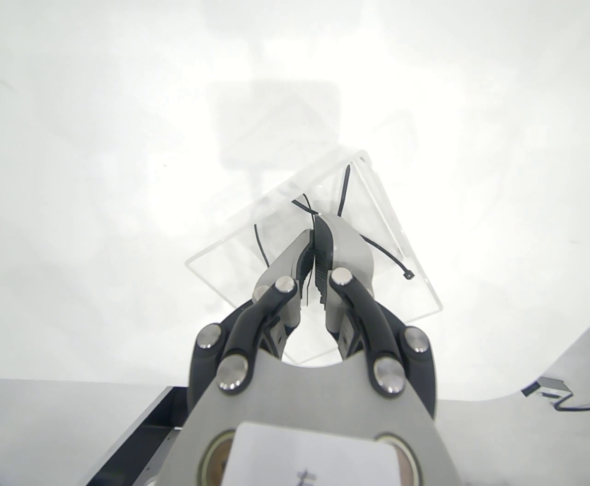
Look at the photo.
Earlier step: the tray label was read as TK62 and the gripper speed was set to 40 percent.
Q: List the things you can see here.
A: I can see a grey and black gripper, a clear tray, some thin black strips that look like cable ties, a white surface and a dark-edged object at the lower left.
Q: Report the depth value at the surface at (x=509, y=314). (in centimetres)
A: 17.1 centimetres.
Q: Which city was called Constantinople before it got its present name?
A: Istanbul
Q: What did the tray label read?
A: The tray label read TK62.
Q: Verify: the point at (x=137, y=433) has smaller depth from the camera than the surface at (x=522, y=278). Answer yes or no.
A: No.
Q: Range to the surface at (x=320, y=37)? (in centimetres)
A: 9.2 centimetres.
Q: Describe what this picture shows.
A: A two-fingered gripper reaches down over a clear square tray holding a few thin black strips, on a bright white surface.
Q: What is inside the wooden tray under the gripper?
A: The tray is clear and see-through rather than wooden, and it has thin black strips in it.
